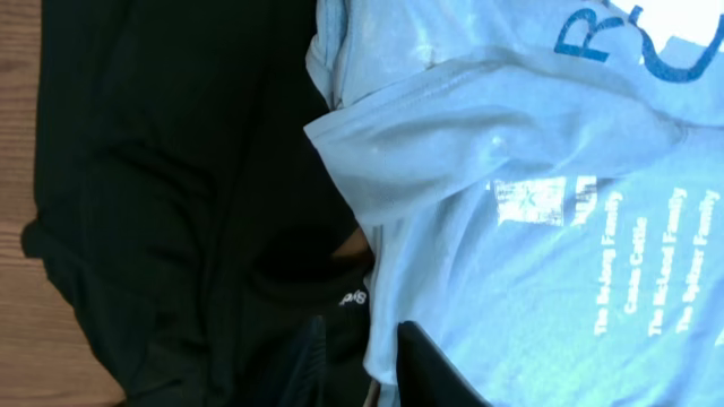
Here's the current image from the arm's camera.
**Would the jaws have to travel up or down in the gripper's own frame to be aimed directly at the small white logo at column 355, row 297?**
The gripper should go down.

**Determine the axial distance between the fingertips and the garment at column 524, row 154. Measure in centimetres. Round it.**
15 centimetres in the pointing direction.

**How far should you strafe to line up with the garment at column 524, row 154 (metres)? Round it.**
0.10 metres to the right, approximately.

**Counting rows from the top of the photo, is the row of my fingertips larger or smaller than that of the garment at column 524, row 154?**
The row number is larger for the fingertips.

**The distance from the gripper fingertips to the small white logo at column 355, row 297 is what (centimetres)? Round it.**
Something like 17 centimetres.

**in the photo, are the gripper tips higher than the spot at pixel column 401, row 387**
Yes.

